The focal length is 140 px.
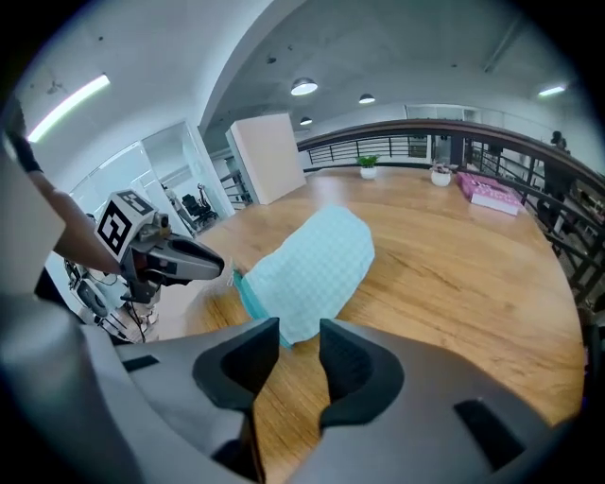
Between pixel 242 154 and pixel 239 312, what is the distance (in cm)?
51.9

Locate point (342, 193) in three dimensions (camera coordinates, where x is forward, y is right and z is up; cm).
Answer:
(42.7, 12.7, 17.2)

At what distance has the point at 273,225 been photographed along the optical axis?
0.372 m

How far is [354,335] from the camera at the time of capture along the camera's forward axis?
7.0cm

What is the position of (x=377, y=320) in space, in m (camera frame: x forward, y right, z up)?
(0.130, 0.078, -0.076)

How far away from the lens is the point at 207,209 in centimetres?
395.2

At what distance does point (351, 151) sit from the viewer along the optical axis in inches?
200.18

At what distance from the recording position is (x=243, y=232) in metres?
0.396

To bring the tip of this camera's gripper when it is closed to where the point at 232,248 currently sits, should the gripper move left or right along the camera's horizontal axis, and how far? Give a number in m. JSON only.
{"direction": "left", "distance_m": 0.171}

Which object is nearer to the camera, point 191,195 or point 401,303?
point 401,303

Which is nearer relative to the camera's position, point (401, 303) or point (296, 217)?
point (401, 303)

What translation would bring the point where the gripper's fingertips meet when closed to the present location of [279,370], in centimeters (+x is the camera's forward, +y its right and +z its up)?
(0.8, -1.6, -6.7)

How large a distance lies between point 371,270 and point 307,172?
1171mm

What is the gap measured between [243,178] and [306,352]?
0.642 m

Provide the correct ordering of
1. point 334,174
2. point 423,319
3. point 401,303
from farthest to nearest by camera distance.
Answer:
point 334,174 → point 401,303 → point 423,319

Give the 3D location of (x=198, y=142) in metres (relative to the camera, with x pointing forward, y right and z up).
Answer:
(1.902, -1.891, 1.915)

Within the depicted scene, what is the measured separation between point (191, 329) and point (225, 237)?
0.946ft

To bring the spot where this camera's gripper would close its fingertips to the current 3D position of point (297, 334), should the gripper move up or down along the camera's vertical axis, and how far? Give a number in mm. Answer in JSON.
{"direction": "down", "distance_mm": 36}

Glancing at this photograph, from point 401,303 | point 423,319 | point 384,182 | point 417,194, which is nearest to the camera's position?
point 423,319

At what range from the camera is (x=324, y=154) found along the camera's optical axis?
5.801 m

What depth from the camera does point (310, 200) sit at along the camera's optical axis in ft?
1.460

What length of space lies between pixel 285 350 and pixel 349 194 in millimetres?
419

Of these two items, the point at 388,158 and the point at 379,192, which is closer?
the point at 379,192

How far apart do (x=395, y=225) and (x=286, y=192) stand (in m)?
0.467

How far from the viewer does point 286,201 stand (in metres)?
0.500

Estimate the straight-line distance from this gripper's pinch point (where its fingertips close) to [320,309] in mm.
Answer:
47

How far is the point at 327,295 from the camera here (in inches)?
5.82
